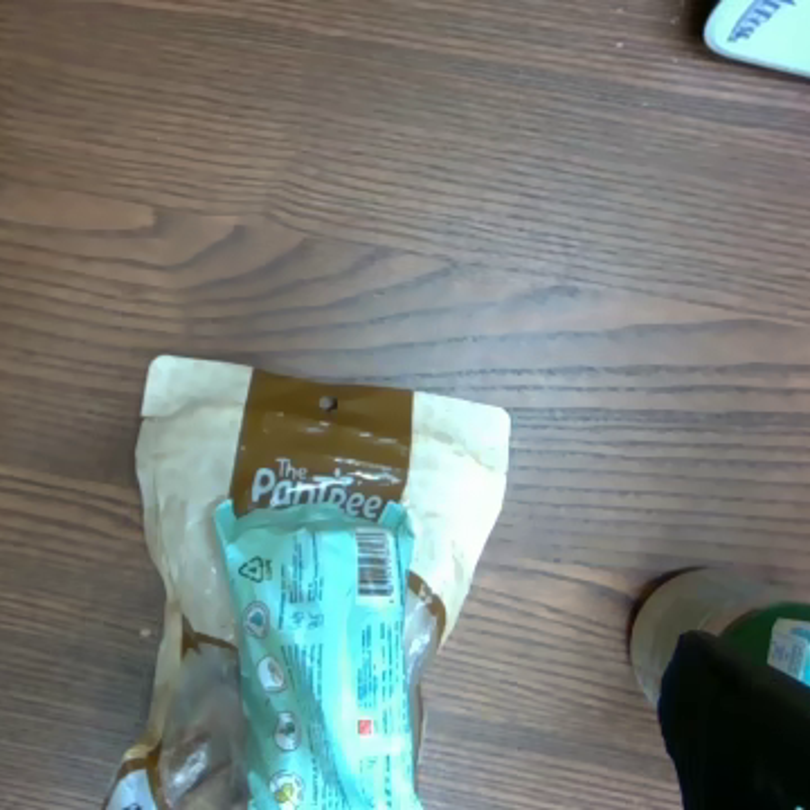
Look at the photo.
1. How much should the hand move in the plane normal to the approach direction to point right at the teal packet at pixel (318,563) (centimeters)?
0.6 centimetres right; 9.6 centimetres down
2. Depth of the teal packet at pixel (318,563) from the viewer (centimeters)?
26.6 centimetres
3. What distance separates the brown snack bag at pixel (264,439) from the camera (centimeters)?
29.3 centimetres
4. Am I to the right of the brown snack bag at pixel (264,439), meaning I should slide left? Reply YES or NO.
YES
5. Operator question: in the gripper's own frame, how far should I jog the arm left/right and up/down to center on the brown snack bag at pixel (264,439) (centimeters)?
1.5 centimetres left; 6.8 centimetres down
